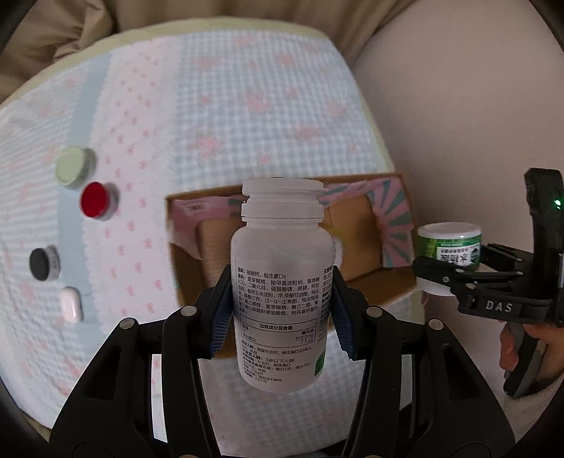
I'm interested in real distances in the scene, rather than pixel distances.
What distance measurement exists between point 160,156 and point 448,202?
627 mm

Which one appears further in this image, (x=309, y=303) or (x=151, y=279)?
(x=151, y=279)

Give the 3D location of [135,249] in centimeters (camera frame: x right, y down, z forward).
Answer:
(-21.7, 4.4, 26.9)

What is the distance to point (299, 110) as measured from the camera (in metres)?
0.397

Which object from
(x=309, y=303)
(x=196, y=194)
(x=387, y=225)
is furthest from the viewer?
(x=387, y=225)

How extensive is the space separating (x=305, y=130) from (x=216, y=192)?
0.244 meters

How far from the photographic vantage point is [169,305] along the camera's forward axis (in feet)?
0.877

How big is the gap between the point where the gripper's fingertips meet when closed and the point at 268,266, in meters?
0.048

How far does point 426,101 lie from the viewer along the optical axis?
406mm

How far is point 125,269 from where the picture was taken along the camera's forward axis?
0.258 m

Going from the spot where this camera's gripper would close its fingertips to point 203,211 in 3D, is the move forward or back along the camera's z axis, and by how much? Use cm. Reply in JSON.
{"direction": "forward", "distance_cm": 12.8}

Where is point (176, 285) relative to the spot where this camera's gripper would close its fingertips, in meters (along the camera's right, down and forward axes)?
(-0.106, 0.030, 0.063)

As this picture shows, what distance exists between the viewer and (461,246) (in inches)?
5.41

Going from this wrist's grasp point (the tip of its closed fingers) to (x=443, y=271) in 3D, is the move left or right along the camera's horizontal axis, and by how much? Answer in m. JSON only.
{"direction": "right", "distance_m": 0.113}

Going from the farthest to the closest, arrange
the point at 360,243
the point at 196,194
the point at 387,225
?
1. the point at 360,243
2. the point at 387,225
3. the point at 196,194

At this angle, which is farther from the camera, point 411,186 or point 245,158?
point 411,186

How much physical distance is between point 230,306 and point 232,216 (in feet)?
0.702

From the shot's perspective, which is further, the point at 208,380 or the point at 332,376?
the point at 332,376

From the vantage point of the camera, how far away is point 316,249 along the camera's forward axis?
0.090m

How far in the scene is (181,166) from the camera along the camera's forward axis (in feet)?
1.028

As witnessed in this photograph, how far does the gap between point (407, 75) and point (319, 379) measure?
29.30 inches

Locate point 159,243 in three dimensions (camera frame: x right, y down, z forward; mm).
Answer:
(-180, 34, 283)

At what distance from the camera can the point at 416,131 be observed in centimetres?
46.9

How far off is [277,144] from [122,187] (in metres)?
0.275

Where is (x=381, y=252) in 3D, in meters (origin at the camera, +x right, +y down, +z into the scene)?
(0.179, 0.058, 0.359)

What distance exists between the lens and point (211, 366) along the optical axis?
0.857 feet

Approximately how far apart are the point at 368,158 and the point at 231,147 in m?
0.274
